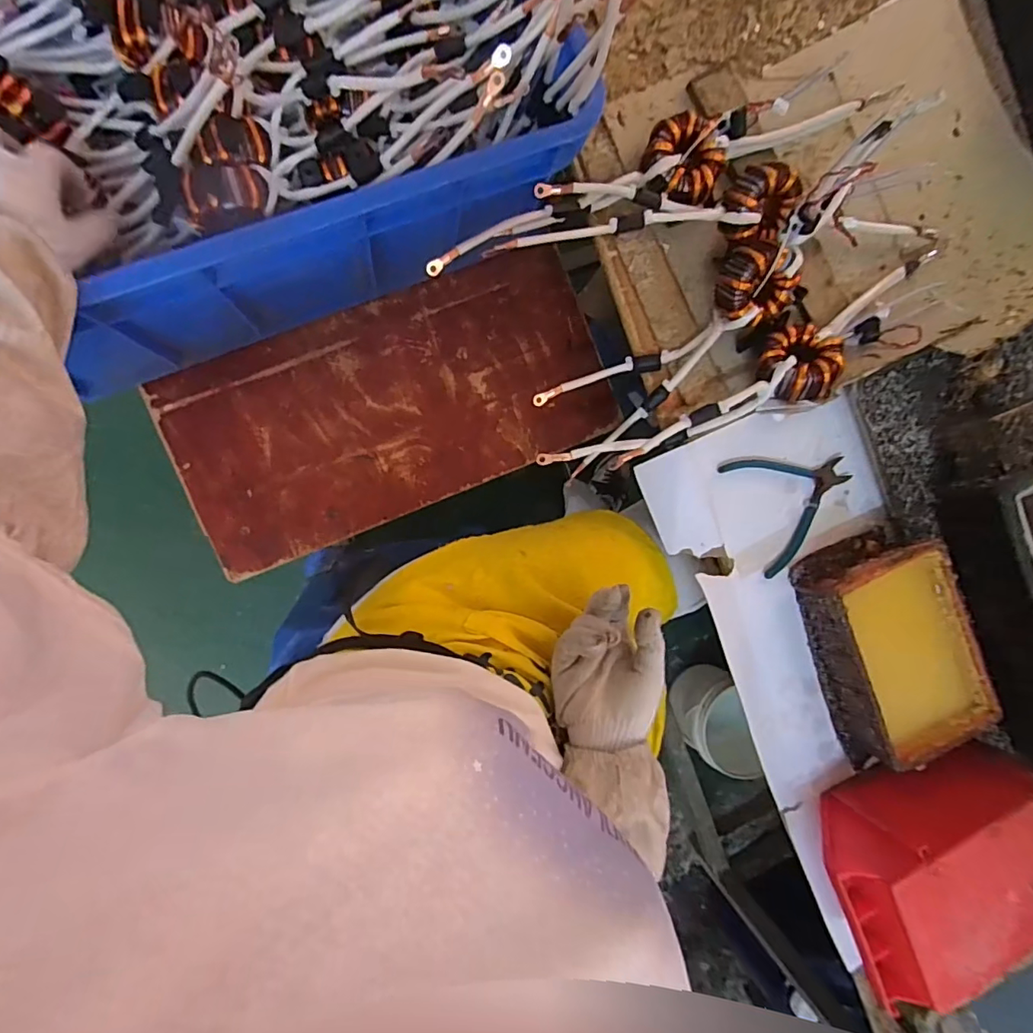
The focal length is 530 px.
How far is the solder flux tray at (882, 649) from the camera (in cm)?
55.5
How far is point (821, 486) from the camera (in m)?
0.56
